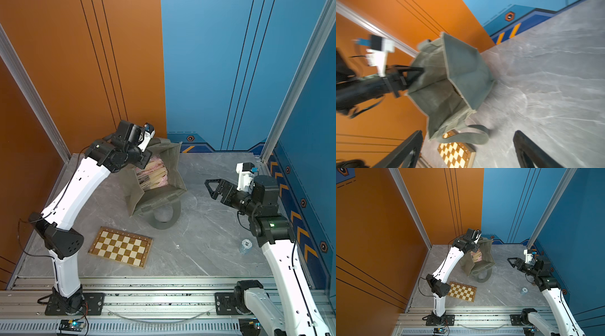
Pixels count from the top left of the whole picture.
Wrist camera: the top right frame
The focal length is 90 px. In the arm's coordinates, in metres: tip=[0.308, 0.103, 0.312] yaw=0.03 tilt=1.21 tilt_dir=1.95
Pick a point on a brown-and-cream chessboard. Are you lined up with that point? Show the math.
Brown-and-cream chessboard: pixel (456, 155)
Where the gripper would land, going straight down: (538, 148)
Gap right in the image: about -0.334 m
Gap up in the image: about -0.022 m
Image right, in the arm's axes = (cos(yaw), sin(yaw)) = (cos(0.03), sin(0.03)) = (1.000, 0.030)
Image up, in the arm's axes = (-sin(yaw), cos(yaw)) = (-0.030, 1.000)
Move = gap right * image right + gap up * image up = -0.334 * (1.000, 0.030) + (-0.022) * (-0.030, 1.000) = (-0.333, -0.032) m
Target = tip + move = (0.308, 0.103) + (-0.333, -0.032) = (-0.025, 0.071) m
Distance to move = sqrt((-0.333)^2 + (-0.032)^2) = 0.335 m
Lined up (within 0.02 m)? 0.335 >= 0.02, so no
